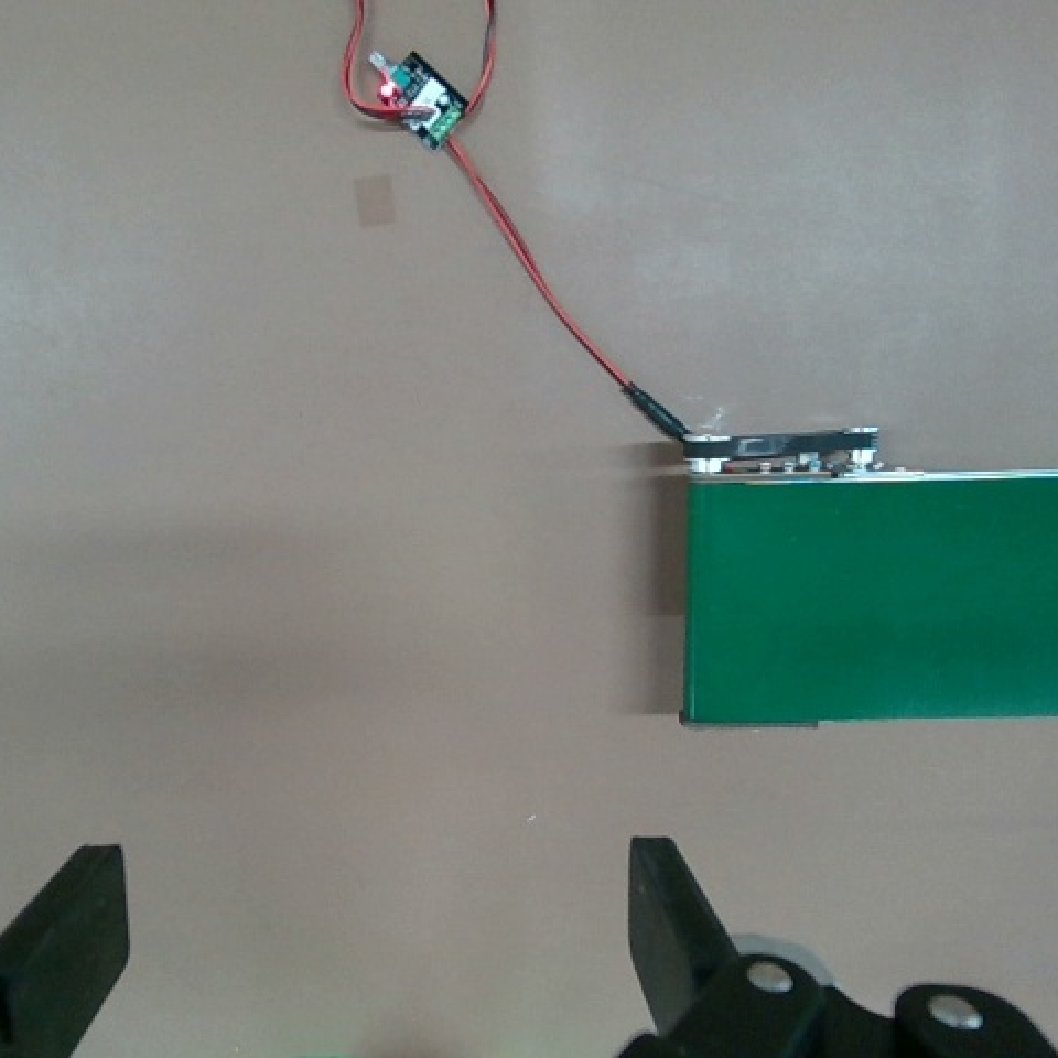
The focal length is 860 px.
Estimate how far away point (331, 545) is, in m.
0.59
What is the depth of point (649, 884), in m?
0.14
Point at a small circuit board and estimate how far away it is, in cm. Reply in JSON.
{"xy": [413, 87], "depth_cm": 52.3}
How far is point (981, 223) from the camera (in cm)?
52.8
